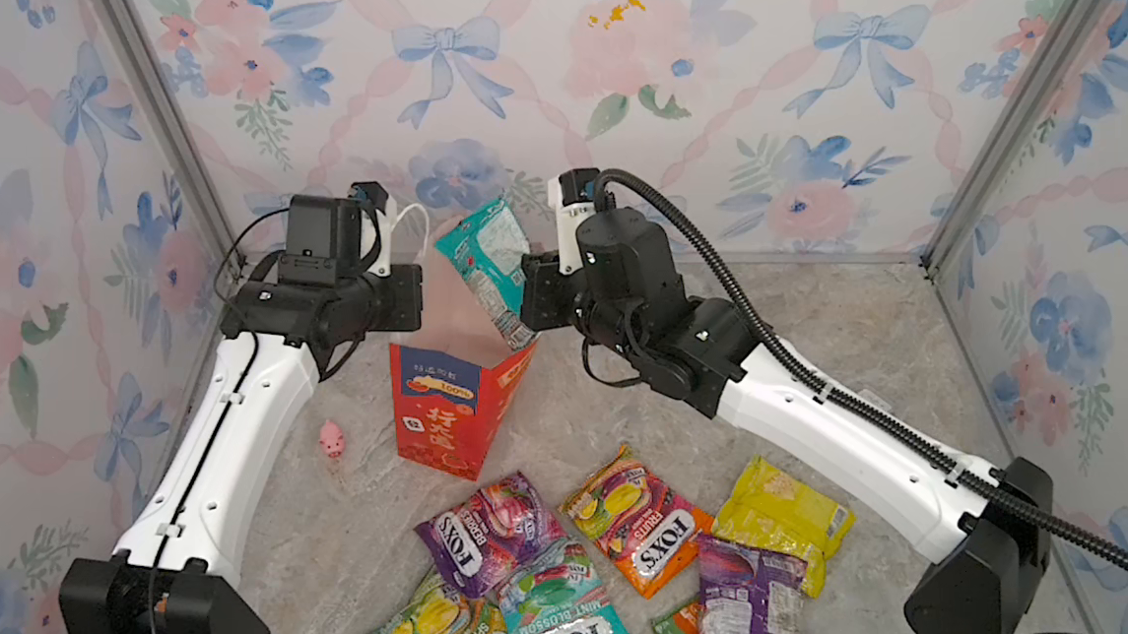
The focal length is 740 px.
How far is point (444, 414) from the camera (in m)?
0.85
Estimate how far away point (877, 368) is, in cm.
109.3
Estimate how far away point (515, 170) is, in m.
1.15
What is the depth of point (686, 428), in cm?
102.6
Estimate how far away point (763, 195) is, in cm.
117.9
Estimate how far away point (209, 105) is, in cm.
104.4
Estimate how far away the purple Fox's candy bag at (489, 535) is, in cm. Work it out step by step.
Physical span ≈ 10.4 cm
Opposite edges: (467, 498), (511, 572)
Apparent span = sqrt((511 - 467)^2 + (572 - 498)^2) = 86 px
Depth = focal length * physical span / apparent span = 740 * 10.4 / 86 = 89.5 cm
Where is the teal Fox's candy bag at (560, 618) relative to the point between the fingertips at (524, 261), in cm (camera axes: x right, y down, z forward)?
3.8, 39.5, 6.2
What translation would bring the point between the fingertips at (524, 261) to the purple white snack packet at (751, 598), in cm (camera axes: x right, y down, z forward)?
25.6, 37.6, 7.3
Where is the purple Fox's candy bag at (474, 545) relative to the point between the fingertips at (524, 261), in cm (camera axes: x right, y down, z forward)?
-6.2, 32.6, 10.4
